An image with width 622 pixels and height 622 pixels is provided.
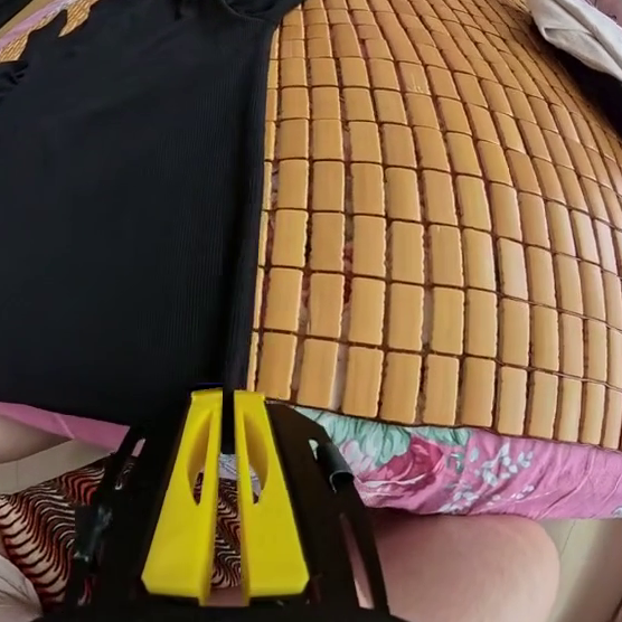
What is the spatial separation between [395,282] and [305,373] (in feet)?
0.242

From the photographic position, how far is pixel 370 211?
0.632ft

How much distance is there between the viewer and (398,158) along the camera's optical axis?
20.0 centimetres

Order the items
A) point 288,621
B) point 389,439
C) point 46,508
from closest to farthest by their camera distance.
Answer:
1. point 288,621
2. point 389,439
3. point 46,508

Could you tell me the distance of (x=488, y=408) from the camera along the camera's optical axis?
0.164 meters

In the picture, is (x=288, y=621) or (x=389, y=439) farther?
(x=389, y=439)

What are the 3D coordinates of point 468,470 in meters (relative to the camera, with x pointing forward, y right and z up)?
(0.162, 0.099, -0.085)

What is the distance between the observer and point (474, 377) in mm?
169

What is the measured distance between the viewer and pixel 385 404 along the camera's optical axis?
0.168 metres

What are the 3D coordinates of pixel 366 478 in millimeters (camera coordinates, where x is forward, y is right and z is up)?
(170, 37, -96)

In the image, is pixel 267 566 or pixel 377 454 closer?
pixel 267 566

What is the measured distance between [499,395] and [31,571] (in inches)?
17.04

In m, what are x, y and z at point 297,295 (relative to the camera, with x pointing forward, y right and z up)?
(0.184, -0.008, 0.009)

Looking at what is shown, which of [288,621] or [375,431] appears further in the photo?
[375,431]

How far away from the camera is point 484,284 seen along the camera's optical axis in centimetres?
18.1

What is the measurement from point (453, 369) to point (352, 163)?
138 millimetres

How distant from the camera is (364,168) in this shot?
19.9 centimetres

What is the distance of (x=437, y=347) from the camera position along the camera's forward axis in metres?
0.174

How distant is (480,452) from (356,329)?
10.3 cm

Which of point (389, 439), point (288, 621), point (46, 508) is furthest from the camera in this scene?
point (46, 508)

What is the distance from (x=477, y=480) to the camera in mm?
163

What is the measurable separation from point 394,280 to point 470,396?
0.254ft

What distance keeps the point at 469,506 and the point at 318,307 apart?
0.161 m
